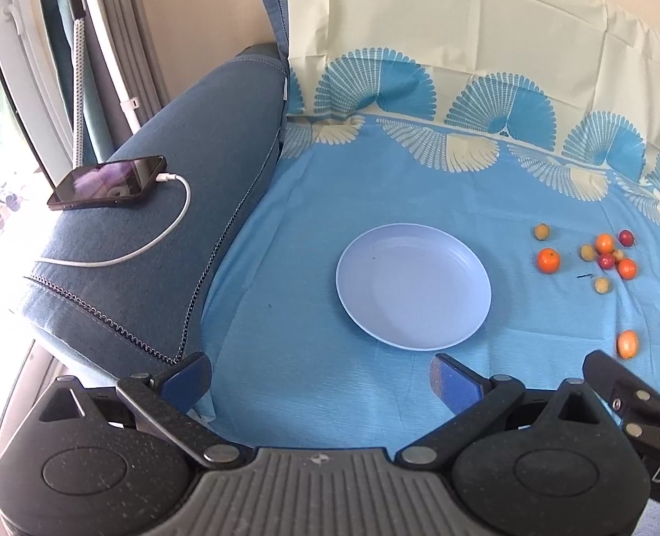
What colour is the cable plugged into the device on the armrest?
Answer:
The cable is white.
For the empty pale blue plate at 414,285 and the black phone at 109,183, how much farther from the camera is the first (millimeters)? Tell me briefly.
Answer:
by 110 mm
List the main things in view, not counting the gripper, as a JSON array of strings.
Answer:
["plate", "phone", "charging cable", "sofa armrest", "patterned cloth", "small round fruits", "curtain"]
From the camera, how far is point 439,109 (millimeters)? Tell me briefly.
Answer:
Its depth is about 630 mm.
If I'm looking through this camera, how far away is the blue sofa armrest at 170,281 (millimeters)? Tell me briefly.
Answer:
The blue sofa armrest at 170,281 sits about 321 mm away.
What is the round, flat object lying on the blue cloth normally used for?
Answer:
It is a plate, normally used for serving or eating food.
